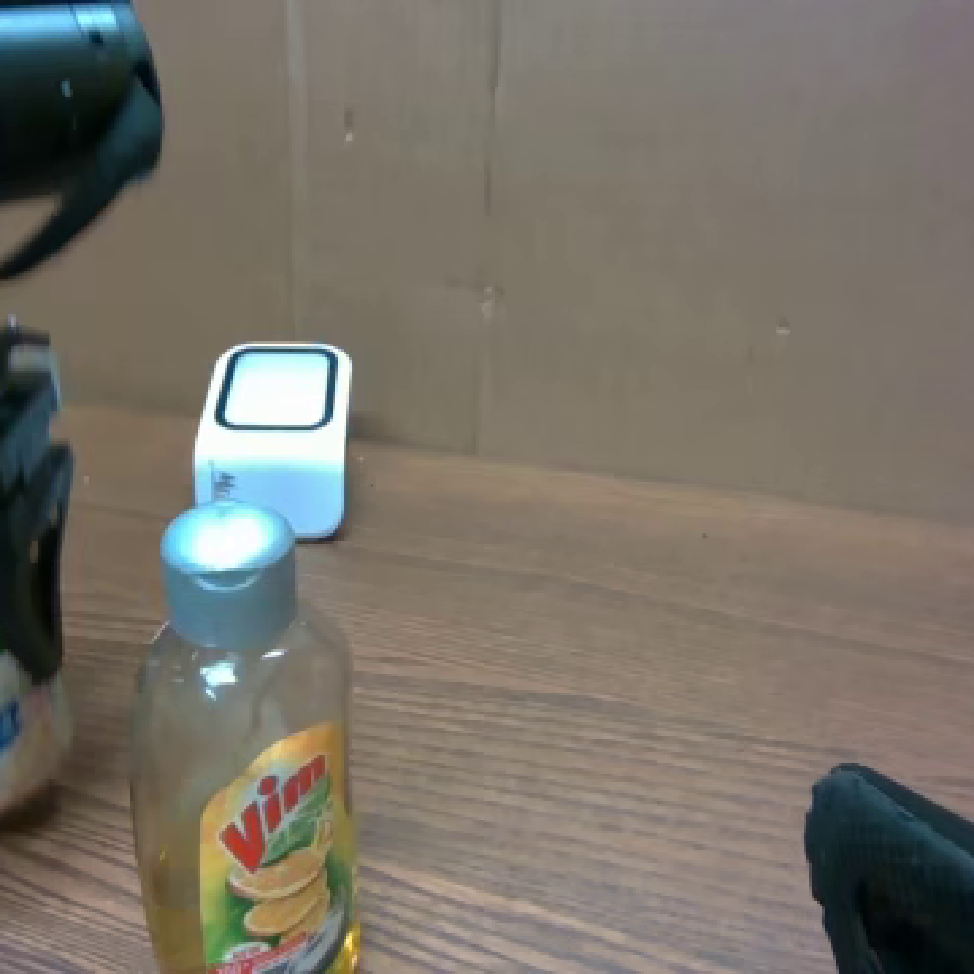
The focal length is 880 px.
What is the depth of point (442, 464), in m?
0.645
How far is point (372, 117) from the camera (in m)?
0.588
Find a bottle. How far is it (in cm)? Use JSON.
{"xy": [244, 807], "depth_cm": 21.9}
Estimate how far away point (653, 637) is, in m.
0.448
